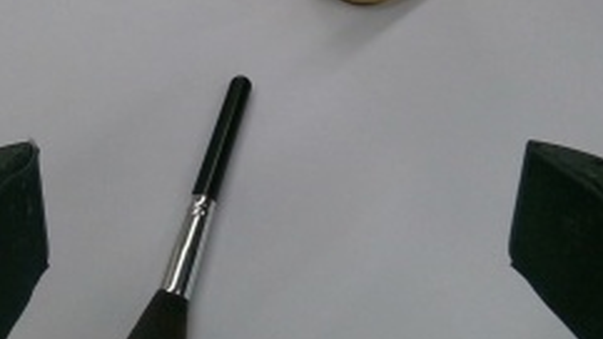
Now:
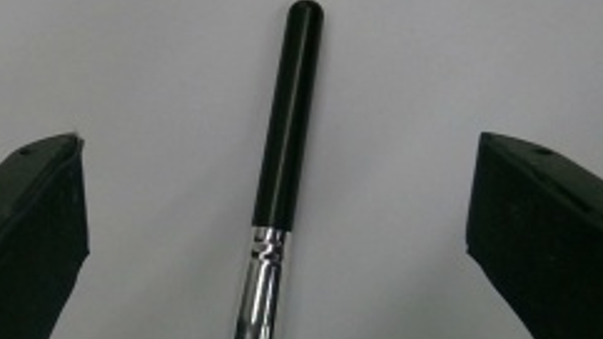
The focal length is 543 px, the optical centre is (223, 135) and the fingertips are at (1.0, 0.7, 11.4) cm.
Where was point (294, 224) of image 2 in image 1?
[221, 204]
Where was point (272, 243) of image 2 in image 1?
[204, 204]
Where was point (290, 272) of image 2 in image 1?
[215, 231]
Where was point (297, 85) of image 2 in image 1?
[230, 121]
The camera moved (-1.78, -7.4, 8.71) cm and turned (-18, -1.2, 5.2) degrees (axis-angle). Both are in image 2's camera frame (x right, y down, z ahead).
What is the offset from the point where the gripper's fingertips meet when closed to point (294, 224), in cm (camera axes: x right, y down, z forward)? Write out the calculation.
In image 1: (221, 204)
Lens distortion: small
Corrected for the turn = (221, 204) rotated by (18, 1.2, -5.2) degrees = (231, 31)
Shift in y = 31 - 224 = -193 px
Pixels from centre = 31 - 135 = -104 px
Depth = (focal length * move down - pixels from centre * move ahead) / shift = (543 * (-7.4) - (-104) * 8.71) / (-193) = (-4018.2 - (-905.84)) / (-193) = -3112.36 / (-193) = 16.1 cm
Right of the camera = (x - centre x) * depth / focal length = (294 - 223) * 16.1 / 543 = 2.1 cm
Down from the camera = (y - centre y) * depth / focal length = (224 - 135) * 16.1 / 543 = 2.6 cm
Offset = (right, down, depth) - fingertips = (2.1, 2.6, 16.1) - (1.0, 0.7, 11.4) = (1.1, 1.9, 4.7) cm
If I closed now, would that point be between the fingertips? no
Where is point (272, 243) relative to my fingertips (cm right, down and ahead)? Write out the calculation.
In image 1: (204, 204)
Lens distortion: small
Corrected for the turn = (204, 204) rotated by (18, 1.2, -5.2) degrees = (214, 33)
Shift in y = 33 - 243 = -210 px
Pixels from centre = 33 - 135 = -102 px
Depth = (focal length * move down - pixels from centre * move ahead) / shift = (543 * (-7.4) - (-102) * 8.71) / (-210) = (-4018.2 - (-888.42)) / (-210) = -3129.78 / (-210) = 14.9 cm
Right of the camera = (x - centre x) * depth / focal length = (272 - 223) * 14.9 / 543 = 1.3 cm
Down from the camera = (y - centre y) * depth / focal length = (243 - 135) * 14.9 / 543 = 3.0 cm
Offset = (right, down, depth) - fingertips = (1.3, 3.0, 14.9) - (1.0, 0.7, 11.4) = (0.3, 2.3, 3.5) cm
If I closed now, would that point be between the fingertips? no
